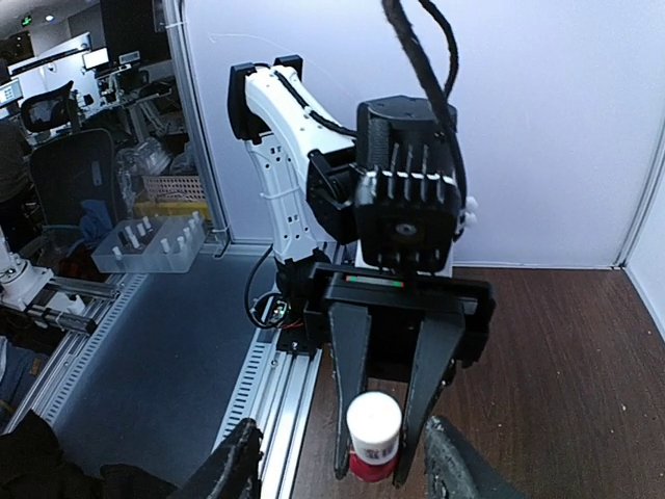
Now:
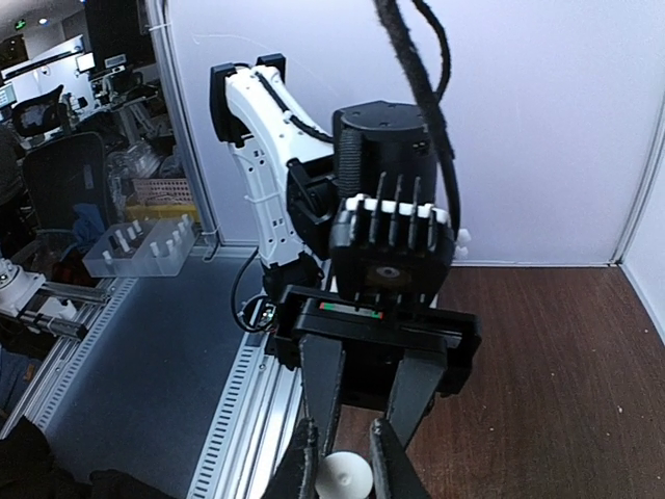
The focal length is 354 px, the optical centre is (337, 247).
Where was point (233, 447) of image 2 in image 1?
hidden
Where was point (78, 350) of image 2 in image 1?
[87, 345]
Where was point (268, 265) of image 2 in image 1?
[283, 261]
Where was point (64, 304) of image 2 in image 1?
[73, 298]
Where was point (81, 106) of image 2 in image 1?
[87, 103]
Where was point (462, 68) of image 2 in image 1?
[469, 72]
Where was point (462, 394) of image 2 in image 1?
[471, 390]
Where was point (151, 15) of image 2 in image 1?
[167, 12]
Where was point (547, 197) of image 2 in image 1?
[553, 199]
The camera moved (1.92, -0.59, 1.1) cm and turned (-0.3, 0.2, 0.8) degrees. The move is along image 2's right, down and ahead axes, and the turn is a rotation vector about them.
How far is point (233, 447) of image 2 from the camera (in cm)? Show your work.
Same point in image 1: hidden, so can't triangulate
Depth ~ 44.0 cm
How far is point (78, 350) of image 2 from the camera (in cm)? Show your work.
Same point in image 1: (87, 345)
Lens distortion: too large to triangulate
Depth ~ 58.2 cm
